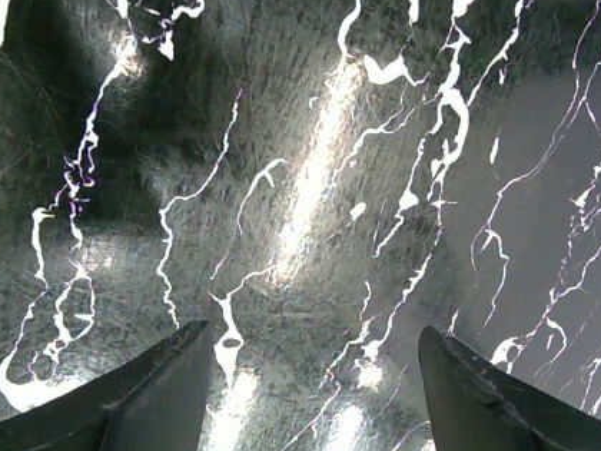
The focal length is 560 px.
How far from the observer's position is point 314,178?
0.18m

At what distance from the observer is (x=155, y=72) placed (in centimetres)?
14.7

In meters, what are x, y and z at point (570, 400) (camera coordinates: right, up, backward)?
(0.173, -0.112, -0.342)

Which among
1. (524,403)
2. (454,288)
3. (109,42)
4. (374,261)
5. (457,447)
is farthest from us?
(454,288)

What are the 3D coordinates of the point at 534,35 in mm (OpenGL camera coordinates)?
(80, 65, -192)

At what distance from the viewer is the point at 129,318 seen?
0.18m

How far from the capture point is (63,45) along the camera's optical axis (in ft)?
0.45

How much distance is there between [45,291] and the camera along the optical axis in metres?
0.16

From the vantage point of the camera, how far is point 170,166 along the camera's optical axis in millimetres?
161

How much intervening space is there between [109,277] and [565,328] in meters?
0.24

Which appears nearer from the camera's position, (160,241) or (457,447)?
(457,447)

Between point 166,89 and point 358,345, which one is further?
point 358,345

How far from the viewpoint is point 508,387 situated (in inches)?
3.76

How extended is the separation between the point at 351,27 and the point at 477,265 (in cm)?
12.2

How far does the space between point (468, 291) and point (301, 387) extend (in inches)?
3.35

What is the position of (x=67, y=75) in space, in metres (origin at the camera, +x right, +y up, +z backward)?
(-0.056, 0.036, -0.139)

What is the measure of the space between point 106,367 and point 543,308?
0.688 ft

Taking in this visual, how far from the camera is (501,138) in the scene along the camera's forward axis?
20.8 centimetres

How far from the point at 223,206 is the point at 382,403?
0.452 feet

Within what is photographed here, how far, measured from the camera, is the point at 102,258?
16.5 cm

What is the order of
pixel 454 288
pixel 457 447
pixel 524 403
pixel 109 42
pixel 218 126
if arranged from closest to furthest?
pixel 524 403 < pixel 457 447 < pixel 109 42 < pixel 218 126 < pixel 454 288

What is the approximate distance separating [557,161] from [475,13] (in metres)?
0.08

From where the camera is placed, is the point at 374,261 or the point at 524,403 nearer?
the point at 524,403
